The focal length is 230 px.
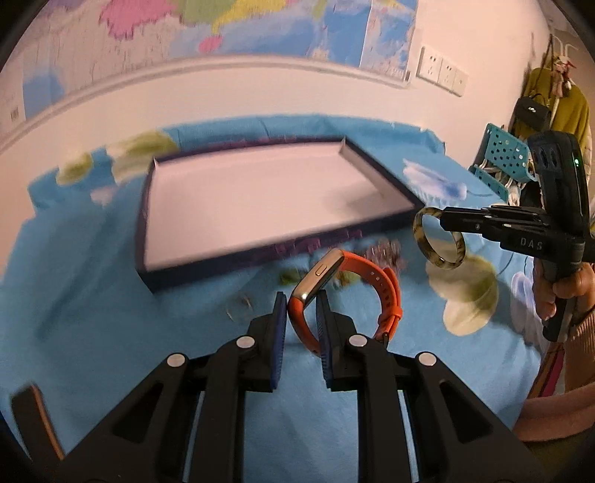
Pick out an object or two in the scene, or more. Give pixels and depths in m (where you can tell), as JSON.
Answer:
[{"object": "blue perforated rack", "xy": [502, 149]}, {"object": "shallow dark-edged tray", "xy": [143, 223], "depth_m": 0.172}, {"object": "bangle", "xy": [424, 242]}, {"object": "orange-strapped watch", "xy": [387, 286], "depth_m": 0.136}]

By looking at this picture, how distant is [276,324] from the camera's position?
86 mm

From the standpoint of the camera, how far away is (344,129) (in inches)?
16.08

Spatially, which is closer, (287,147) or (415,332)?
(415,332)

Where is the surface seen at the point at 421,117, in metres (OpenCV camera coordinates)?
(0.328, -0.328, 0.488)

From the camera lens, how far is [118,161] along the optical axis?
0.261 metres

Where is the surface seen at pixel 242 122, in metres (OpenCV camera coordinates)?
(-0.092, -0.191, 0.332)

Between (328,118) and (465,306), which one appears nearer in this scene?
(465,306)

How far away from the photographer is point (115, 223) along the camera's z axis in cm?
19.6

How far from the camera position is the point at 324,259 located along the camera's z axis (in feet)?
0.428

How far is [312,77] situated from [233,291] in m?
0.373

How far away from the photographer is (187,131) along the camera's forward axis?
0.299 meters

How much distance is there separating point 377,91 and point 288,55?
216 millimetres

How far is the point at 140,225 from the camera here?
167mm

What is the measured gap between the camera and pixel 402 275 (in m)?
0.204

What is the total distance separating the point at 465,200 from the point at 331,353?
41.8 centimetres

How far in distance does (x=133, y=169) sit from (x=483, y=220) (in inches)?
17.84

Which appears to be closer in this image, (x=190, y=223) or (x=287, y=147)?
(x=190, y=223)
